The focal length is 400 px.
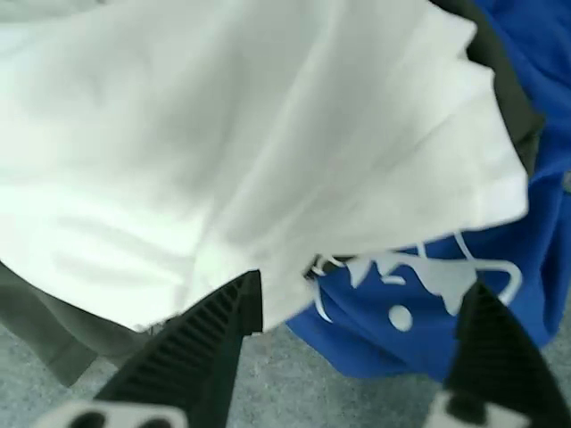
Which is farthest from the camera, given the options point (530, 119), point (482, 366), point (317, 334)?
point (317, 334)

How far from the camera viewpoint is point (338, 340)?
0.671 feet

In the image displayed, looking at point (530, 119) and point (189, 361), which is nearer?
point (189, 361)

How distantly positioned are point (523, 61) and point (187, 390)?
161mm

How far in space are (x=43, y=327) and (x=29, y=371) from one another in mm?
41

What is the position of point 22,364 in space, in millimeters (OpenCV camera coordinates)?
(-145, 87, 231)

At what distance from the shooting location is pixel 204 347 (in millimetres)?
96

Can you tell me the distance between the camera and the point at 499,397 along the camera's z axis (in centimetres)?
7.9

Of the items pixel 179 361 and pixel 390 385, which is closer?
pixel 179 361

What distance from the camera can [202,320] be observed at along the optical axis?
0.339 feet

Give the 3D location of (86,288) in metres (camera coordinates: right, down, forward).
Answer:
(-0.079, 0.032, 0.169)

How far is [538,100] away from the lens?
0.509ft

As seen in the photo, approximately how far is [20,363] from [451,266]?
0.237 m

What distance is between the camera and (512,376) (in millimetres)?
83

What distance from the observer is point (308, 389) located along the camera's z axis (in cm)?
22.1

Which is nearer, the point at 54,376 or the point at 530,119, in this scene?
the point at 530,119

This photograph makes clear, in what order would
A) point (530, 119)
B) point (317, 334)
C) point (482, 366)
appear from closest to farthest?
point (482, 366)
point (530, 119)
point (317, 334)

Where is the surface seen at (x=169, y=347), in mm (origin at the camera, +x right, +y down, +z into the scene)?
(-25, 32, 94)

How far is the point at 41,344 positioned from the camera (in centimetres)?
21.7

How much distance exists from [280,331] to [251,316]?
0.314 ft

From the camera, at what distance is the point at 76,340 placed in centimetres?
22.2

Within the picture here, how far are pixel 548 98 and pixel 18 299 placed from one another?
0.253 m
